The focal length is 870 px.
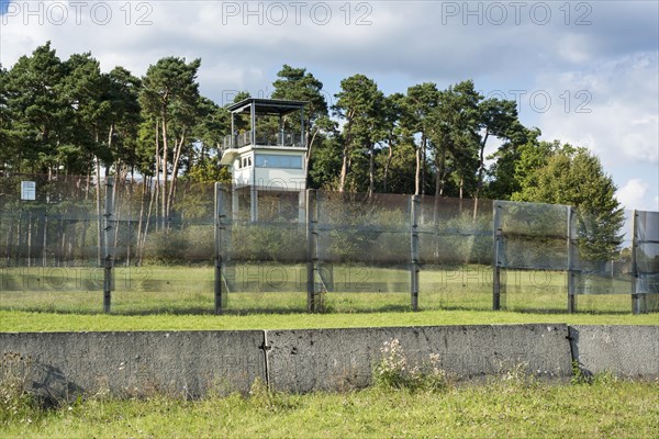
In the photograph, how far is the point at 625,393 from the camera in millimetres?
10211

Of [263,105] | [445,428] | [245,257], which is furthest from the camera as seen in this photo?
[263,105]

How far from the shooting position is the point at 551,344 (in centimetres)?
1072

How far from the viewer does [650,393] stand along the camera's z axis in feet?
34.0

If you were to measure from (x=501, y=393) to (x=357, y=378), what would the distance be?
1.61m

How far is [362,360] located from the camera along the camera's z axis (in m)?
9.70

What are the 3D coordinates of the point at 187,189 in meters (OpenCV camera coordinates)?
(-3.24, -0.69, 19.92)

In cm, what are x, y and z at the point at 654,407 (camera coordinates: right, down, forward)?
(351, 204, 947)

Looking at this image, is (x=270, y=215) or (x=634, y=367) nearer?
(x=634, y=367)

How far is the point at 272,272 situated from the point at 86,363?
1162cm

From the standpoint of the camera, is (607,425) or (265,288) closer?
(607,425)

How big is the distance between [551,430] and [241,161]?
69091 mm

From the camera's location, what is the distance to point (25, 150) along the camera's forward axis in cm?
5672

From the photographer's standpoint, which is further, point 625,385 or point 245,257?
point 245,257

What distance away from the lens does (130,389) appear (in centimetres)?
882

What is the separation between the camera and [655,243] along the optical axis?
24.6 m

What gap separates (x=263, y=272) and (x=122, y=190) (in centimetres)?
370

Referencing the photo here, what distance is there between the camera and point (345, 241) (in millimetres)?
21125

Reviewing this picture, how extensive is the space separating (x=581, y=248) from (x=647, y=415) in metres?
15.3

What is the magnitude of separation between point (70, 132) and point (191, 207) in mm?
44260

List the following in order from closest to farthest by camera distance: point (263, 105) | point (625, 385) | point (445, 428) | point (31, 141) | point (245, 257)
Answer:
point (445, 428) < point (625, 385) < point (245, 257) < point (31, 141) < point (263, 105)

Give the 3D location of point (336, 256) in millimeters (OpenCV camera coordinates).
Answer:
(171, 882, 20953)

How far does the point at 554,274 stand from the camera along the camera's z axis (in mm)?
23312
